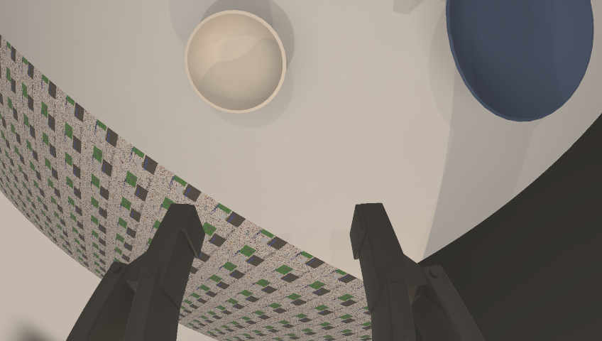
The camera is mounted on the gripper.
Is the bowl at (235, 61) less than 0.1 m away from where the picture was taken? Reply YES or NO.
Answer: NO
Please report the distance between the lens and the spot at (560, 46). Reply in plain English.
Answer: Relative to the camera, the spot at (560, 46) sits at a depth of 0.150 m.
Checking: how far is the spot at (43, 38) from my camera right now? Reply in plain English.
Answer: The estimated depth of the spot at (43, 38) from the camera is 0.218 m.
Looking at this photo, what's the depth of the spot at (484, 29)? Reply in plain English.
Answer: From the viewpoint of this photo, the spot at (484, 29) is 0.180 m away.
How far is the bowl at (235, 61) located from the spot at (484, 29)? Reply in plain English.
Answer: The estimated distance from the spot at (484, 29) to the bowl at (235, 61) is 0.243 m.
